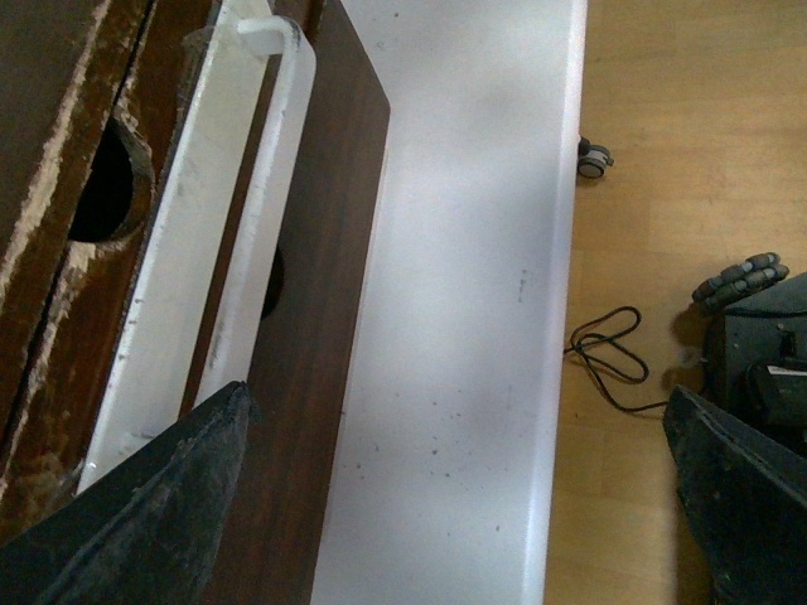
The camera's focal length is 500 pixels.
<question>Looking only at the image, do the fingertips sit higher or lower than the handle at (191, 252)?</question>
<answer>lower</answer>
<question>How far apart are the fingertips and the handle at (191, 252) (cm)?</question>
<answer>11.4 cm</answer>
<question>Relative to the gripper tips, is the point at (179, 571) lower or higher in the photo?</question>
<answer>lower</answer>
